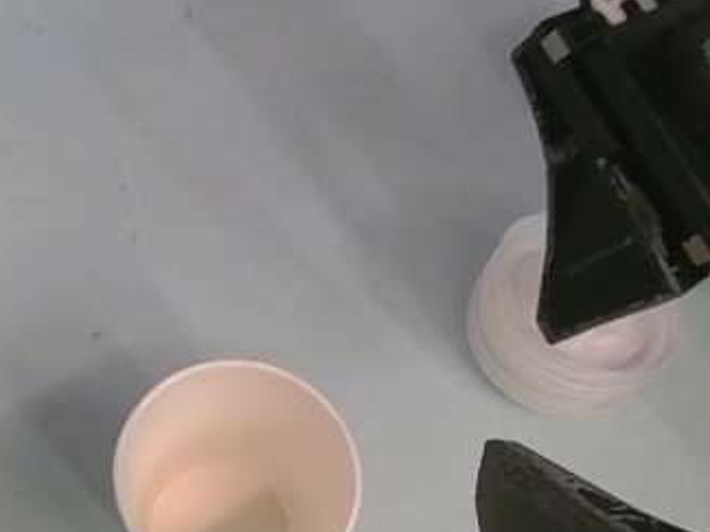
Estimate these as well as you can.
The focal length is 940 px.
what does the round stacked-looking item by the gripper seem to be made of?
translucent plastic
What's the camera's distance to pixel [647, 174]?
Close to 0.334 meters.
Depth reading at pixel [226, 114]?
That's 0.522 meters.
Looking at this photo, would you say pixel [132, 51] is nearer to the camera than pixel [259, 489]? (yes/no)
No
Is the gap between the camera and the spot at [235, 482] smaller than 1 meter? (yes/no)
Yes
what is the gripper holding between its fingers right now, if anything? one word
nothing
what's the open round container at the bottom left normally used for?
holding drinks
